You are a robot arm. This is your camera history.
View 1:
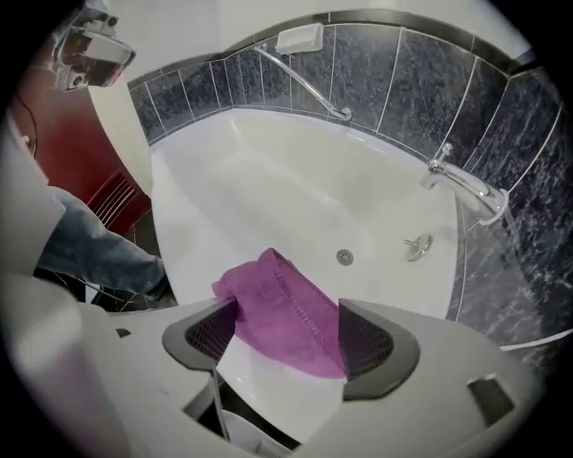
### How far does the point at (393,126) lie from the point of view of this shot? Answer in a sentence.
Its depth is about 33.8 cm.

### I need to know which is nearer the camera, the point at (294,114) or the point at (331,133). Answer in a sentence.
The point at (331,133) is in front.

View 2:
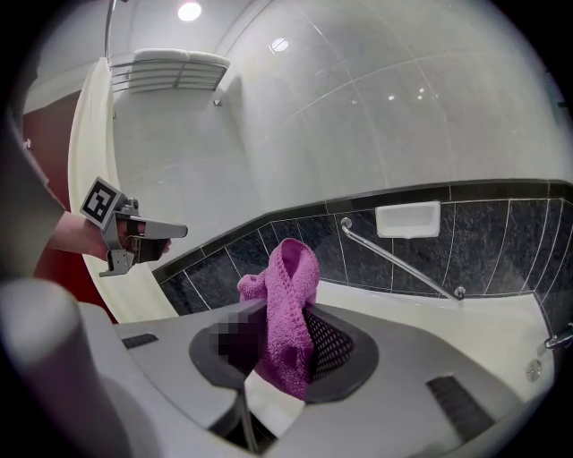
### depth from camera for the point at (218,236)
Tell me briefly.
63.1 cm, roughly.

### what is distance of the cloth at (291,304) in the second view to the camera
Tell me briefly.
8.4 cm.

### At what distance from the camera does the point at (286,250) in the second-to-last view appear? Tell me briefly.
Roughly 55.7 cm.

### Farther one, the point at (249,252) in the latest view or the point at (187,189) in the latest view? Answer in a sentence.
The point at (249,252) in the latest view lies farther out.

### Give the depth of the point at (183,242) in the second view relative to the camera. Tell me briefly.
50.6 cm.

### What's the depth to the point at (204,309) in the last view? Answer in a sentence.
It's about 54.2 cm away.

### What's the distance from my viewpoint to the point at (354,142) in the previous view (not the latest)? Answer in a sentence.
I'd estimate 45.1 cm.

